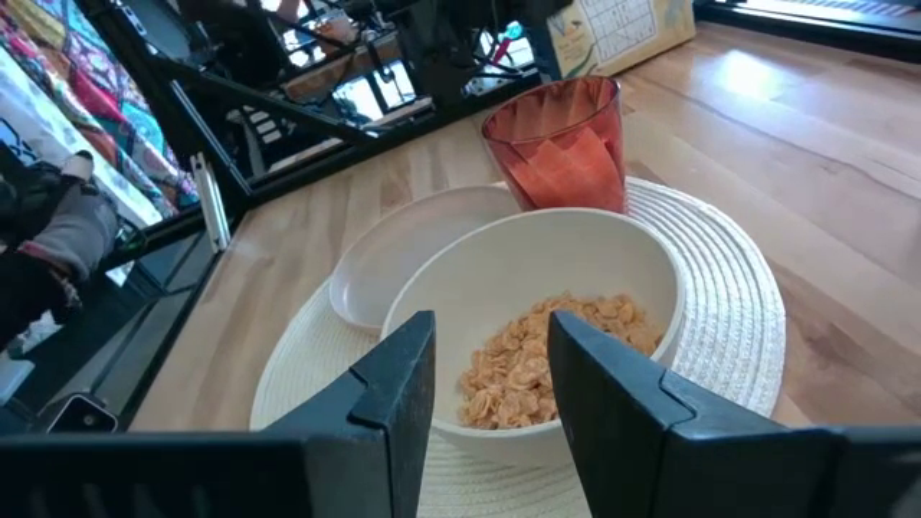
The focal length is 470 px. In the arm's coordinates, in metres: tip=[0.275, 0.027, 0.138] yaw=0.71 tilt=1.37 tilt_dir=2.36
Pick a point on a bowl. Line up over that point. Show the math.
Bowl: at (583, 251)
Going straight down, the gripper lands: below the image
Offset right in the image ≈ 0.031 m
Offset up in the image ≈ 0.149 m
Image right, in the arm's axes = (cos(yaw), sin(yaw)) = (cos(0.71), sin(0.71)) = (0.758, 0.652)
Image up, in the arm's axes = (-sin(yaw), cos(yaw)) = (-0.652, 0.758)
Move = offset right · image right + offset up · image up = 0.031 · (0.758, 0.652) + 0.149 · (-0.652, 0.758) = (-0.074, 0.133) m
New position = tip + move = (0.275, 0.027) + (-0.074, 0.133) = (0.201, 0.160) m
Distance to move = √((-0.074)² + 0.133²) = 0.152 m
Lined up before moving (within 0.02 m)? 0.152 ≥ 0.02, so no
